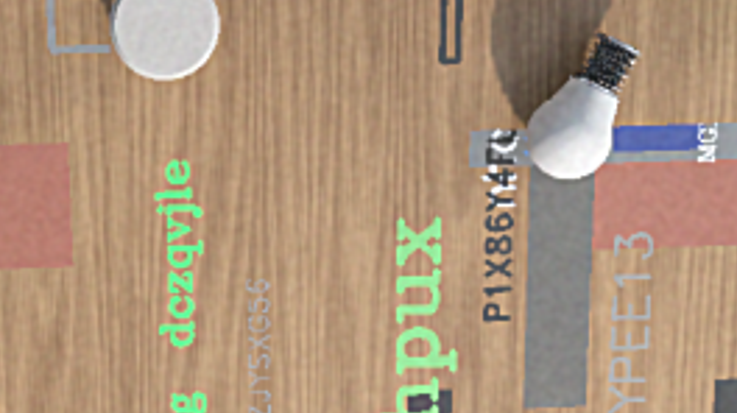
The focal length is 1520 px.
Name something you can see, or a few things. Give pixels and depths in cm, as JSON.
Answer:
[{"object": "bulb", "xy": [582, 113], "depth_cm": 41.9}, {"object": "cylinder", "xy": [163, 23], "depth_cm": 37.9}]

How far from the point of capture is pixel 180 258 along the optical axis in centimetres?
43.0

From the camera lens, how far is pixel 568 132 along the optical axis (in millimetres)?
417

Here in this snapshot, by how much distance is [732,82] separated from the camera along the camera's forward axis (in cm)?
44.4

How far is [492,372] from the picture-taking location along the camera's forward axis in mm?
451

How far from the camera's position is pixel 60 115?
16.40 inches
